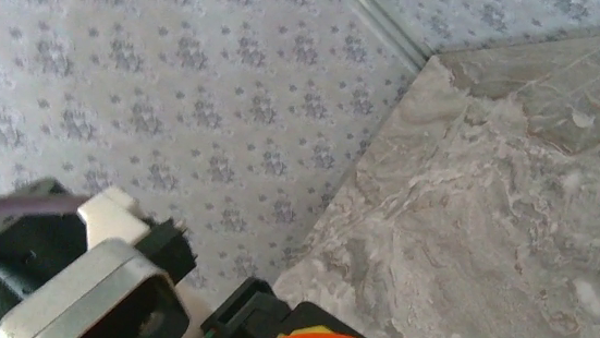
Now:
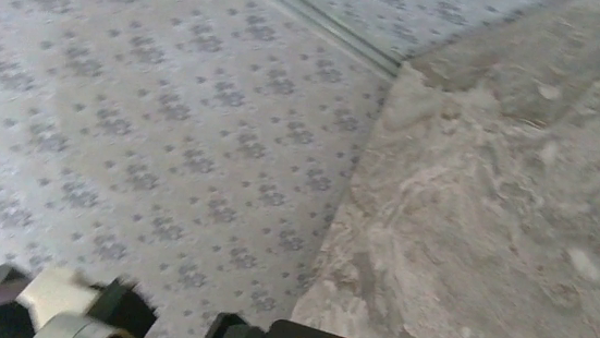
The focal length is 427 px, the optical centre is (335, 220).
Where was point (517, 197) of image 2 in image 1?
[531, 218]
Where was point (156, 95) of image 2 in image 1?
[176, 37]
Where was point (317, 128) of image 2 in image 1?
[332, 104]
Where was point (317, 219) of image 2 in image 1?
[314, 196]
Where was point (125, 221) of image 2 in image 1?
[121, 161]
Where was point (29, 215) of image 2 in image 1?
[21, 135]
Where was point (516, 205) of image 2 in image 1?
[528, 225]
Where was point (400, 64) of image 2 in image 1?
[427, 58]
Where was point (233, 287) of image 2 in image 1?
[219, 248]
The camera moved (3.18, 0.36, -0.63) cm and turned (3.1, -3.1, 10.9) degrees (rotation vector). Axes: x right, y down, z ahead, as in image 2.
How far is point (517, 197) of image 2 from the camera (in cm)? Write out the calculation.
Match in image 1: (531, 218)
Lens distortion: small
Corrected for the turn = (531, 218) rotated by (-3.1, 3.1, -10.9) degrees = (557, 201)
Disparity in x = 557 - 517 = 40 px
Pixels from centre = 557 - 335 = 222 px
Depth = (focal length * move right - pixels from centre * move ahead) / disparity = (427 * 3.18 - 222 * (-0.63)) / 40 = (1357.86 - (-139.86)) / 40 = 1497.72 / 40 = 37.4 cm
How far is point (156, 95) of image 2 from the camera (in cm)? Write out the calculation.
Match in image 1: (176, 37)
Lens distortion: small
Corrected for the turn = (176, 37) rotated by (-3.1, 3.1, -10.9) degrees = (176, 97)
Disparity in x = 176 - 156 = 20 px
Pixels from centre = 176 - 335 = -159 px
Depth = (focal length * move right - pixels from centre * move ahead) / disparity = (427 * 3.18 - (-159) * (-0.63)) / 20 = (1357.86 - 100.17) / 20 = 1257.69 / 20 = 62.9 cm
